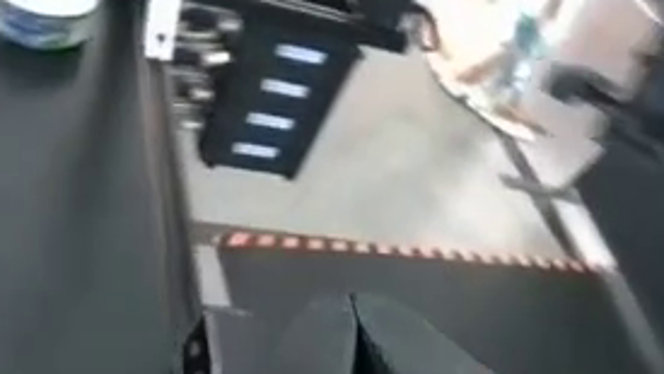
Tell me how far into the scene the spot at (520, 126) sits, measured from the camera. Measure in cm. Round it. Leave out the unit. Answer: 285
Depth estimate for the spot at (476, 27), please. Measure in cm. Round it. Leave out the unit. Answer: 297
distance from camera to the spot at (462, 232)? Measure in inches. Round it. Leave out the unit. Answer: 87
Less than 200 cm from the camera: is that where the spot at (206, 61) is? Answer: yes
